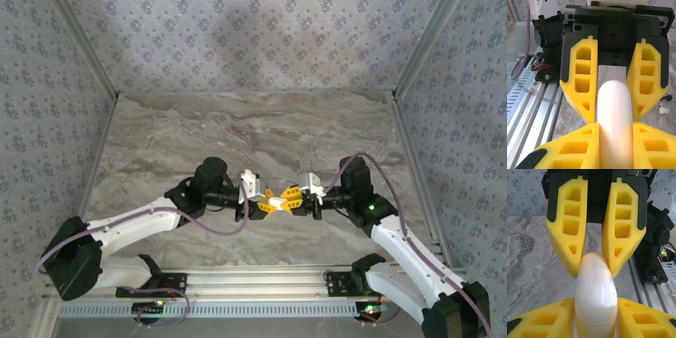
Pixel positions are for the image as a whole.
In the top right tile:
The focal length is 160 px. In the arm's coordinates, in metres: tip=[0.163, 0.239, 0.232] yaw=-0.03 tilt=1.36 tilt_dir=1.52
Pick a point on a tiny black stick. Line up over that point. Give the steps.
Tiny black stick: at (668, 97)
Going straight down, the gripper lands at: (616, 131)
Gap right in the image ≈ 0.148 m
Gap up in the image ≈ 0.217 m
Image right, in the arm's axes = (cos(yaw), sin(yaw)) = (cos(-0.03), sin(-0.03)) = (1.000, -0.030)
Image up, in the arm's axes = (-sin(yaw), cos(yaw)) = (0.030, 1.000)
Move = gap right · image right + gap up · image up = 0.148 · (1.000, -0.030) + 0.217 · (0.030, 1.000) = (0.155, 0.213) m
Target = tip + move = (0.163, 0.239) + (0.155, 0.213) = (0.318, 0.452) m
Distance to move = √(0.155² + 0.213²) = 0.263 m
Lined up to begin with (within 0.02 m)? 0.263 ≥ 0.02, so no
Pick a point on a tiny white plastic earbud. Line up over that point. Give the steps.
Tiny white plastic earbud: at (662, 109)
Going straight down, the gripper lands at: (616, 131)
Gap right in the image ≈ 0.124 m
Gap up in the image ≈ 0.176 m
Image right, in the arm's axes = (cos(yaw), sin(yaw)) = (cos(-0.03), sin(-0.03)) = (1.000, -0.030)
Image up, in the arm's axes = (-sin(yaw), cos(yaw)) = (0.030, 1.000)
Move = gap right · image right + gap up · image up = 0.124 · (1.000, -0.030) + 0.176 · (0.030, 1.000) = (0.129, 0.172) m
Target = tip + move = (0.163, 0.239) + (0.129, 0.172) = (0.292, 0.411) m
Distance to move = √(0.129² + 0.172²) = 0.215 m
Lined up to begin with (within 0.02 m)? 0.215 ≥ 0.02, so no
